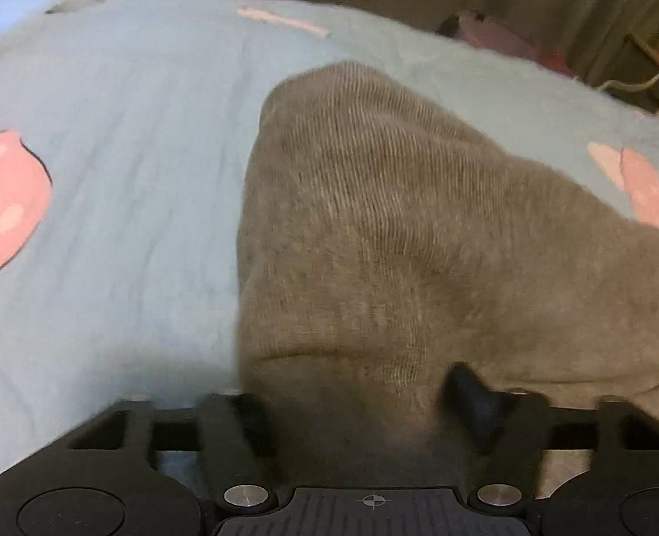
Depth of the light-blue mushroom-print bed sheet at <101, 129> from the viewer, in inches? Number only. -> 7.6
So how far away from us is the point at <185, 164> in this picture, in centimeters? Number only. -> 19.6
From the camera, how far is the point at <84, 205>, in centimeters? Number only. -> 16.8
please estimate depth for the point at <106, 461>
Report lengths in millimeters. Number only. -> 66
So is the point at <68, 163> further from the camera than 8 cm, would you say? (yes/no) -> Yes
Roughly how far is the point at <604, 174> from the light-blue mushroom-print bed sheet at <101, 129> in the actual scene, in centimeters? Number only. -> 39.5
